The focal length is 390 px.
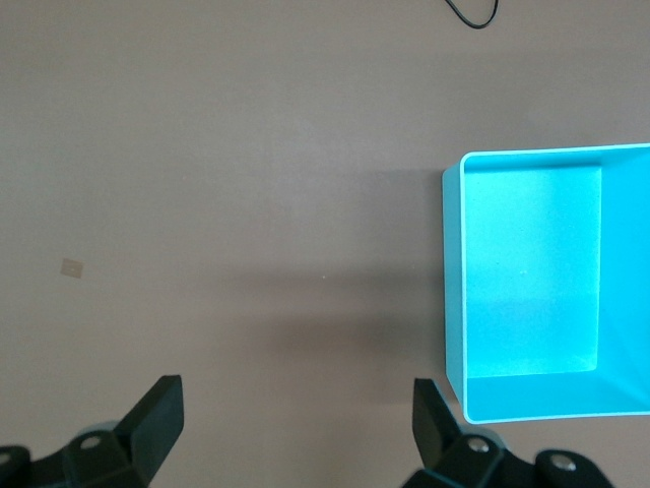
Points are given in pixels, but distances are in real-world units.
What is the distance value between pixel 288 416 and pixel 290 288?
0.190 m

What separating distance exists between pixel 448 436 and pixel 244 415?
0.518 m

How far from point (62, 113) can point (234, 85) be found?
0.772 ft

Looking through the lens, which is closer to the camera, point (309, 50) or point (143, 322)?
point (309, 50)

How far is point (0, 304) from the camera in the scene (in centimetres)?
55.0

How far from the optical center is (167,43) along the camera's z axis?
20.36 inches

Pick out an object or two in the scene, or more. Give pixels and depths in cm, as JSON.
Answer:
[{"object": "turquoise bin", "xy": [455, 305], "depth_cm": 49.0}]

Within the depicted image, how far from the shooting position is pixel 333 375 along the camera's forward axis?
1.851 feet

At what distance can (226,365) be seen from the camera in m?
0.561

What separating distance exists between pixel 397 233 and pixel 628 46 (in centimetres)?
39.5

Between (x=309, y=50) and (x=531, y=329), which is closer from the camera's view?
(x=309, y=50)

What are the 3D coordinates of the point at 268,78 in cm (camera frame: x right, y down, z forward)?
(-7.9, -22.3, 52.3)

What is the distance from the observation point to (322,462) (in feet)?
1.893

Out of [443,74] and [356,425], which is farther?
[356,425]

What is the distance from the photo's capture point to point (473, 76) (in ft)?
1.722

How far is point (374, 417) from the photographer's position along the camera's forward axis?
57.1cm

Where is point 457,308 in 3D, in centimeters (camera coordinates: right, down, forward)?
(15.8, 7.7, 47.8)

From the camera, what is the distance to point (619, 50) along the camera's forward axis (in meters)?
0.523
